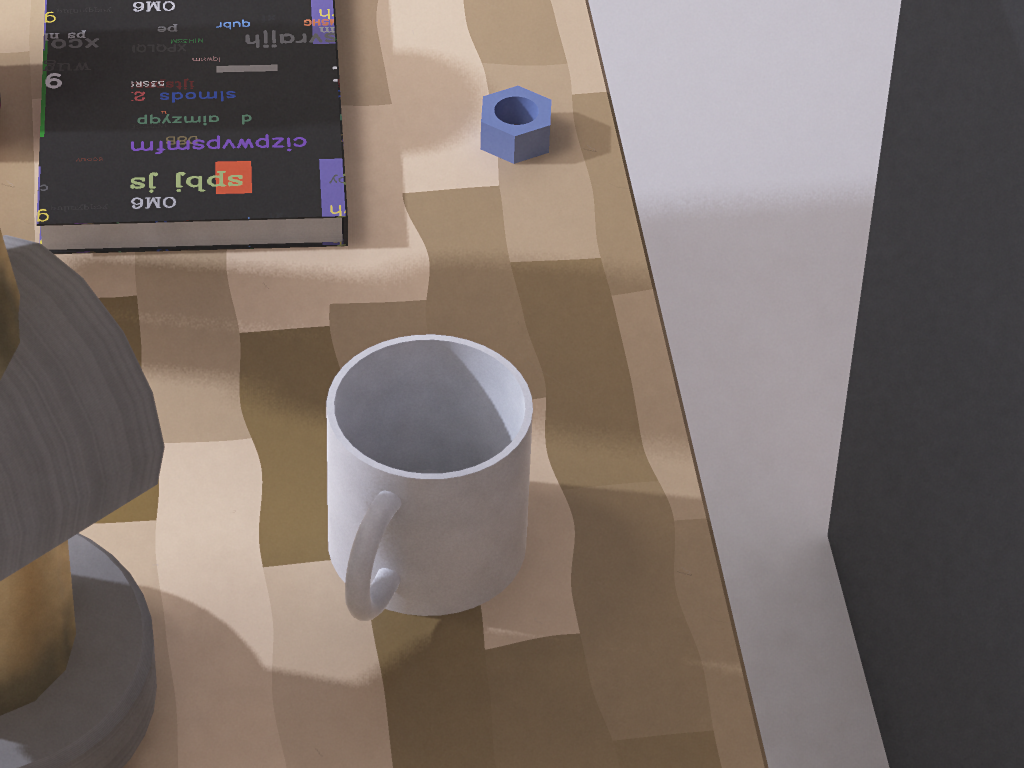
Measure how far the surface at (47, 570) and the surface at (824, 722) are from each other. Just about 122 cm.
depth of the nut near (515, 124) Its depth is about 159 cm.
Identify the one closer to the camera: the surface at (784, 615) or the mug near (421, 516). The closer one is the mug near (421, 516).
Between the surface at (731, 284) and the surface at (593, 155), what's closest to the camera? I'd say the surface at (593, 155).
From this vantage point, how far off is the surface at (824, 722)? Its depth is about 240 cm.
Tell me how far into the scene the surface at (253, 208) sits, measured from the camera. The camera is 151 cm from the surface at (253, 208).
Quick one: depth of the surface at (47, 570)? The depth is 125 cm.
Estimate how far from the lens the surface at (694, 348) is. 267 cm, roughly.
